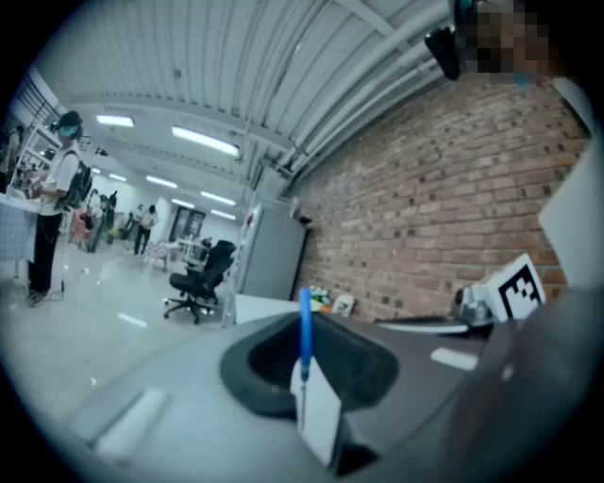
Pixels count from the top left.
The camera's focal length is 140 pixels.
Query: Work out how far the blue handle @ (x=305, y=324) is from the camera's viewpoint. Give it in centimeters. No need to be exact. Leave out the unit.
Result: 10
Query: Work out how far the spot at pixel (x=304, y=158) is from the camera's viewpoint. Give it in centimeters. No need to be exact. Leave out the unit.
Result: 181
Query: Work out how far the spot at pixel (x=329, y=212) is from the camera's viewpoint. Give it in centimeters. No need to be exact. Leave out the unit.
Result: 131
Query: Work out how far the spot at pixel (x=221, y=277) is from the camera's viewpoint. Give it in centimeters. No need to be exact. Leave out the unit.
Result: 210
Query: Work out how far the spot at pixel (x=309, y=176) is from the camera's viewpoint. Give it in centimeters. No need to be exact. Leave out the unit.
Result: 207
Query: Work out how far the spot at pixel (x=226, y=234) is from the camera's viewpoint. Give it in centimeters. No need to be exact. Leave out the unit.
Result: 466
